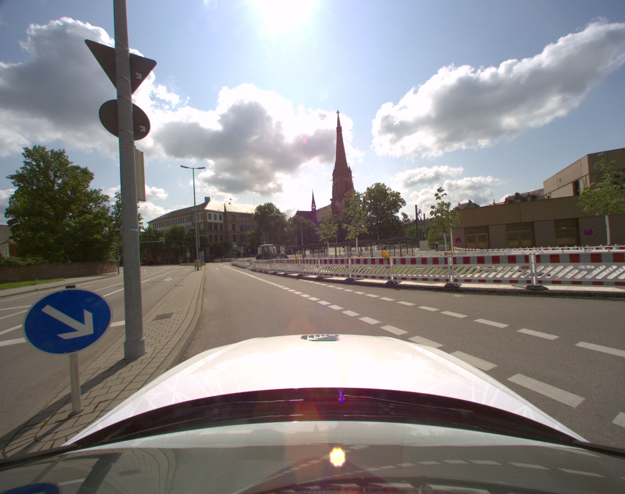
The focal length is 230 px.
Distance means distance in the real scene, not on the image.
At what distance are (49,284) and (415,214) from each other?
4247cm

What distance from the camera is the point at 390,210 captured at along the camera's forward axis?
68299 mm

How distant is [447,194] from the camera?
52.8 feet

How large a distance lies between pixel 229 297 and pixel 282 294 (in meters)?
1.92

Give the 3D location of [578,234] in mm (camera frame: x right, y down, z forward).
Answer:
(20267, -855, 18132)

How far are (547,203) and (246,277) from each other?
2403 centimetres

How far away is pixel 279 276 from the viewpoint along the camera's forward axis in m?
16.0

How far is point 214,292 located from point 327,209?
1540 cm

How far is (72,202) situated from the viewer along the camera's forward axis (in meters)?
40.0

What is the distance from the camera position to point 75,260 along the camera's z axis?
124ft

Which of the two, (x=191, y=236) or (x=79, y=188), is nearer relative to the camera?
(x=79, y=188)

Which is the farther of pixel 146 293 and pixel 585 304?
pixel 146 293

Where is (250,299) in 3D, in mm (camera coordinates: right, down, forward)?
(-2143, 1721, 7578)

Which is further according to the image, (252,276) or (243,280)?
(252,276)

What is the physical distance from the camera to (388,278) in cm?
988

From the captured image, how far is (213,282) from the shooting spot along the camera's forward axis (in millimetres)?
13880

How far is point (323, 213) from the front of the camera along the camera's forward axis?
2307cm

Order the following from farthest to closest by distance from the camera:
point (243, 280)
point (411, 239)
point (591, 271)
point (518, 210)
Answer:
1. point (411, 239)
2. point (518, 210)
3. point (243, 280)
4. point (591, 271)

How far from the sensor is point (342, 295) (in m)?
7.45

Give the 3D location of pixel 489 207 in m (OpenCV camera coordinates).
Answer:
(15.21, -3.33, 20.62)

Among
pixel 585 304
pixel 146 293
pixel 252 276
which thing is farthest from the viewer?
pixel 252 276

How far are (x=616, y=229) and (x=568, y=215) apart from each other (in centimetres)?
276

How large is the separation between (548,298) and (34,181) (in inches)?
2413
